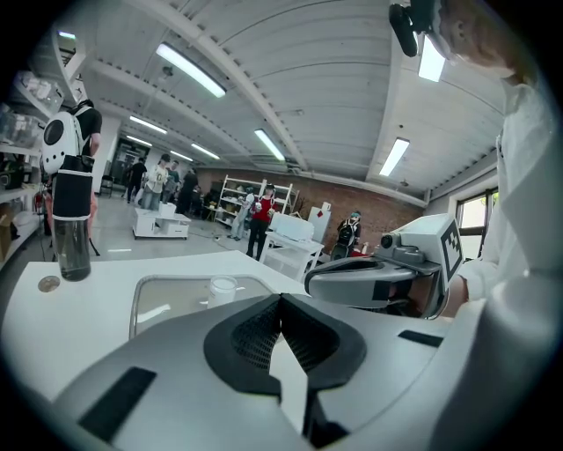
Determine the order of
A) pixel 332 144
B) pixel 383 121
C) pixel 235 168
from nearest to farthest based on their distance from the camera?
pixel 383 121
pixel 332 144
pixel 235 168

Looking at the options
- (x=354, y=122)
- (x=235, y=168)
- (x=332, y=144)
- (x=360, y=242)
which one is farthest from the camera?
(x=235, y=168)

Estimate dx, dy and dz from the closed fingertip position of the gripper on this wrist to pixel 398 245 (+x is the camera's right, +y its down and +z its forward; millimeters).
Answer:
(140, -30, 26)

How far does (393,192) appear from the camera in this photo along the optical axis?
2.90 metres

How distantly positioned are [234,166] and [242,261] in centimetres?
563.8

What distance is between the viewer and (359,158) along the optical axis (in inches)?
110.79

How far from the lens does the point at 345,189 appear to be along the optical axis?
3.73 metres

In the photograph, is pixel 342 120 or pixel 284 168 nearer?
pixel 342 120

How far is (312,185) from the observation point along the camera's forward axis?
4.13 m

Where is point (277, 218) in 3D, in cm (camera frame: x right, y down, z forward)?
(-4.4, -10.8, 188.6)

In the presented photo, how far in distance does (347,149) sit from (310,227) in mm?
2363

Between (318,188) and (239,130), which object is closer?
(239,130)

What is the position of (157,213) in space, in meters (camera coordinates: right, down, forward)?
(-2.258, -0.236, 1.917)

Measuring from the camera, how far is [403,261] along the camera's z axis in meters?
0.12

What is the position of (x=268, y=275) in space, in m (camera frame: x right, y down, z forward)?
(-0.050, 0.207, 0.546)

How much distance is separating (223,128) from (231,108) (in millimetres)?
1045

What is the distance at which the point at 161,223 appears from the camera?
2120mm

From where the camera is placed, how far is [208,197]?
16.545 feet

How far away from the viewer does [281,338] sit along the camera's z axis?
0.24 meters

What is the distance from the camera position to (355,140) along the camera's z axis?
2.24 m

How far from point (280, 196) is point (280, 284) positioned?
3982mm

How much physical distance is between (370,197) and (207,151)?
580.1cm

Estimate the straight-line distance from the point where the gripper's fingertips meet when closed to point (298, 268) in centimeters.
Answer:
139.2

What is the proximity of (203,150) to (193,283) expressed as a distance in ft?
18.06

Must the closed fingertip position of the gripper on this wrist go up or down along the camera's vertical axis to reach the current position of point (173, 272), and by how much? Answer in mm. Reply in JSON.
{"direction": "down", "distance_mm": 83}

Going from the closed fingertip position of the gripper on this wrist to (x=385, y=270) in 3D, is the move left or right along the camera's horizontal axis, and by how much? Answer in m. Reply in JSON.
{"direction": "right", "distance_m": 0.095}

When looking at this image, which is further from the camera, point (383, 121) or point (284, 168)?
point (284, 168)
